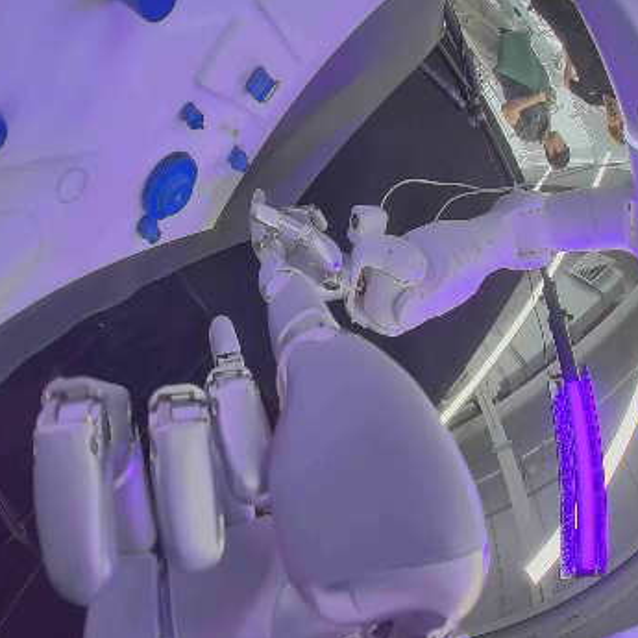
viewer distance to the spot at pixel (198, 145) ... 212 millimetres
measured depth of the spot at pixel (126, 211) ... 180 millimetres
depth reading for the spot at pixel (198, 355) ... 781 millimetres
